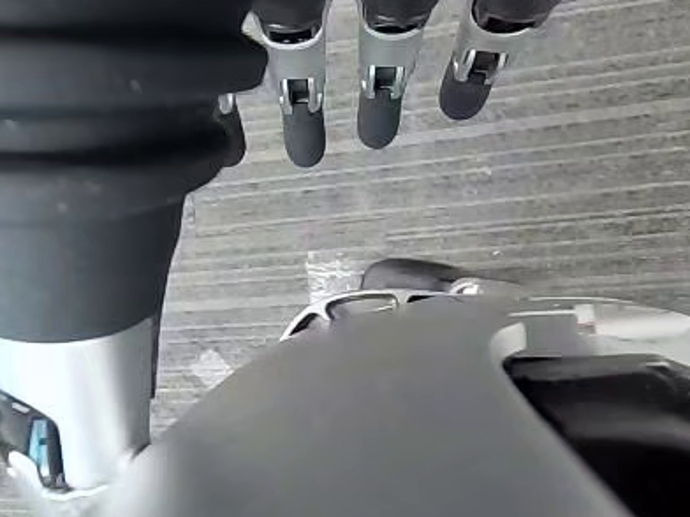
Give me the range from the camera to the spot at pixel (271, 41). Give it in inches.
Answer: 6.6 inches
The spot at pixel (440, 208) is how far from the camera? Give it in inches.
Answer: 24.4 inches
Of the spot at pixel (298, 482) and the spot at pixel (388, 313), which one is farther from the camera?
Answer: the spot at pixel (388, 313)
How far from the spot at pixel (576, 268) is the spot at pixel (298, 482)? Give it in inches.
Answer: 23.4 inches
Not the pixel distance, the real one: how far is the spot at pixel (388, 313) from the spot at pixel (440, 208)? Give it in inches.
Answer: 20.3 inches
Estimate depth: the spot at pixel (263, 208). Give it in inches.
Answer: 25.6 inches
